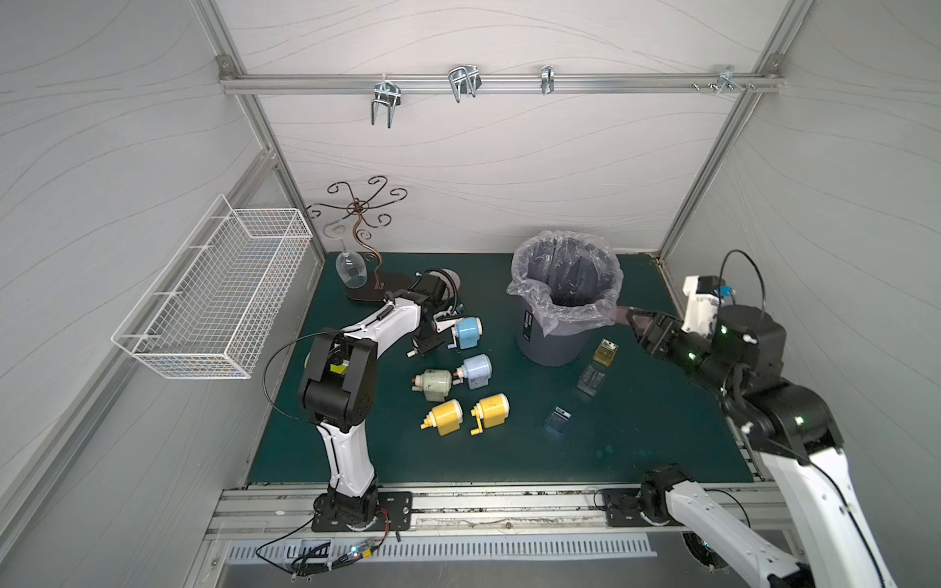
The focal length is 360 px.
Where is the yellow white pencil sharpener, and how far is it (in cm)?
(489, 412), 81.1 cm
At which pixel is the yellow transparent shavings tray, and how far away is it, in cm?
(606, 352), 99.8 cm
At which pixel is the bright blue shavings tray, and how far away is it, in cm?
(558, 421), 87.8 cm
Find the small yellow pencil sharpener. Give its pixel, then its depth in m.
(447, 417), 0.804 m
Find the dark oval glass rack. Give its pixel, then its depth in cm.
(373, 291), 111.6 cm
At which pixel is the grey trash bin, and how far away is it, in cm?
(533, 346), 98.4 cm
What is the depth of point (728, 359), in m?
0.450
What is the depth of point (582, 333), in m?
0.802
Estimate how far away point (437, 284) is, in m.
0.816
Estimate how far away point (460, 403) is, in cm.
83.2
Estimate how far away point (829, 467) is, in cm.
39.0
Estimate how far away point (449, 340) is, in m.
0.978
